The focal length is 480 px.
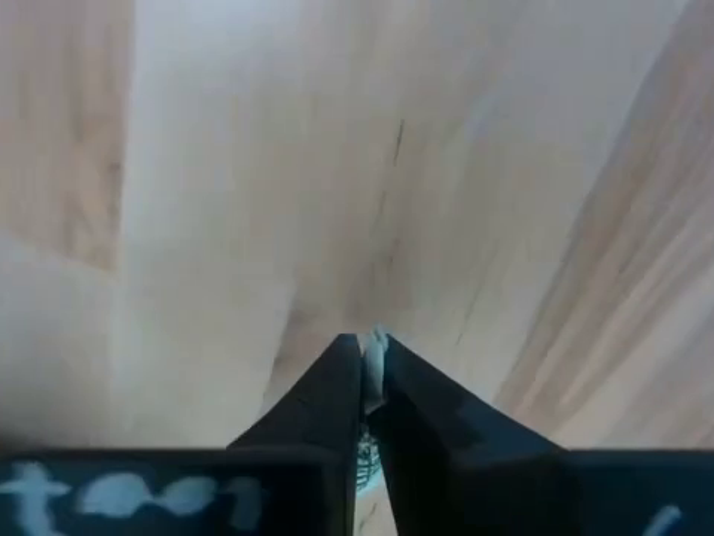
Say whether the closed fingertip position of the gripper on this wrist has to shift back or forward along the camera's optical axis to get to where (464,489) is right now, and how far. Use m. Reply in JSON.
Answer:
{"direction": "back", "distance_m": 0.055}

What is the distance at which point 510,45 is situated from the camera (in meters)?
0.086

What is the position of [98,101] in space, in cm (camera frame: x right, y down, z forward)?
(-5.3, -3.4, 9.5)

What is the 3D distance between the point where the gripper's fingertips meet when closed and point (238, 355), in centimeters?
3.7

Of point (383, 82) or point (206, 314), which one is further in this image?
point (206, 314)

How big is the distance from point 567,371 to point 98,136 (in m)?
0.119

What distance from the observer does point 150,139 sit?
0.098 meters

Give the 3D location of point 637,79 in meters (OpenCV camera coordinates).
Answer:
(0.049, -0.033, 0.087)

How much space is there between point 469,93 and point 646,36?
29mm

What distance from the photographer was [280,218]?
0.105 metres

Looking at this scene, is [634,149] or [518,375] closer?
[634,149]

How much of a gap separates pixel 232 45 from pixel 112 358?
89mm

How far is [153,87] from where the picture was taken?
0.093 m

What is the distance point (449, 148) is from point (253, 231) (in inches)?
1.78

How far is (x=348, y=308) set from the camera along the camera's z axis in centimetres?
11.5

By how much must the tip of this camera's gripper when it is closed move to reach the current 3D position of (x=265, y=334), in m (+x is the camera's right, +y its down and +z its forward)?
(-0.026, -0.004, 0.010)

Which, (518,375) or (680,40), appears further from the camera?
(518,375)

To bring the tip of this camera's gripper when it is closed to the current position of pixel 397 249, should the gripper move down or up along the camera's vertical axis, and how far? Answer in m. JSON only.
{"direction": "up", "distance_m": 0.024}

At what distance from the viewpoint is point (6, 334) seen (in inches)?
5.00

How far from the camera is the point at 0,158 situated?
0.334 feet

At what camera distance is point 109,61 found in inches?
3.58

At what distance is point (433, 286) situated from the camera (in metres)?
0.110

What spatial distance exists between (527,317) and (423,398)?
0.159ft

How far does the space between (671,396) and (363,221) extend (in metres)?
0.087

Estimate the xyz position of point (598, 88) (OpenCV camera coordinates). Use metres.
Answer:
(0.043, -0.032, 0.088)
